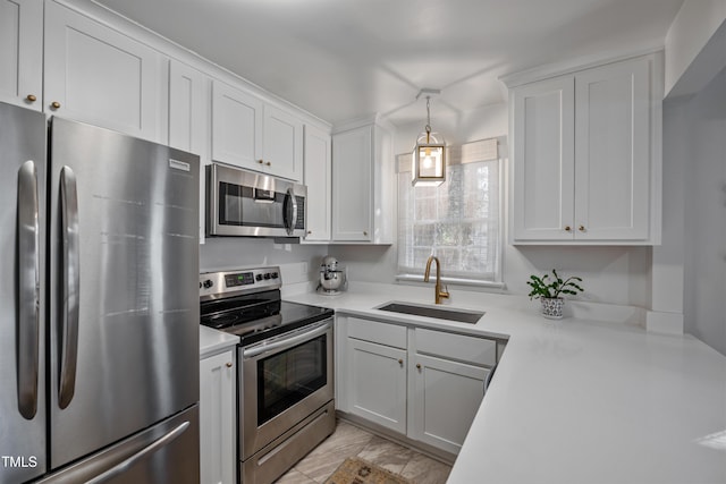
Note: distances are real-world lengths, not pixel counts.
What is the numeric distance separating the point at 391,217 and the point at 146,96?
6.21 feet

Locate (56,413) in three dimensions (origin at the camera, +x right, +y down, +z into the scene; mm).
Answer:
(-929, 518, 927)

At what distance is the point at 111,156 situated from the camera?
3.43 feet

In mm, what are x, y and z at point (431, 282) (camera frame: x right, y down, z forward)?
(580, 345, 2590)

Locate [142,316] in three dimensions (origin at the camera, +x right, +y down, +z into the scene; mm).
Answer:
(-809, 274, 1122)

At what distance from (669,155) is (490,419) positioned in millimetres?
1800

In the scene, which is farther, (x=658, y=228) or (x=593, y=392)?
(x=658, y=228)

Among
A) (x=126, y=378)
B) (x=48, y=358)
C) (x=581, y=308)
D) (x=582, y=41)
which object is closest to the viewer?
(x=48, y=358)

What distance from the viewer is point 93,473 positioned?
101cm

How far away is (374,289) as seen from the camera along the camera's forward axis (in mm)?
2822

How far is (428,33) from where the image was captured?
1505 mm

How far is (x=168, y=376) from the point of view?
47.6 inches

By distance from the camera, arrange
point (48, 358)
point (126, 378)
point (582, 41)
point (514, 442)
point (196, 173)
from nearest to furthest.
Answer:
point (514, 442) < point (48, 358) < point (126, 378) < point (196, 173) < point (582, 41)

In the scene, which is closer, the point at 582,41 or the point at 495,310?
the point at 582,41

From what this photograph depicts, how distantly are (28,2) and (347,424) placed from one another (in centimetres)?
281

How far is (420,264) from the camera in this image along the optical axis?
2.66 metres

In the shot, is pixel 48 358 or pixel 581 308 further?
pixel 581 308

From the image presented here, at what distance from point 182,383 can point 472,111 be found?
8.34ft

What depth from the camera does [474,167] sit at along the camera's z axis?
2400mm

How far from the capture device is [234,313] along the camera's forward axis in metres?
2.12

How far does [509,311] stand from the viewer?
2.15 metres

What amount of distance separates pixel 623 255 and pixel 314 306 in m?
2.04

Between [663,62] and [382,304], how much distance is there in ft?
7.07
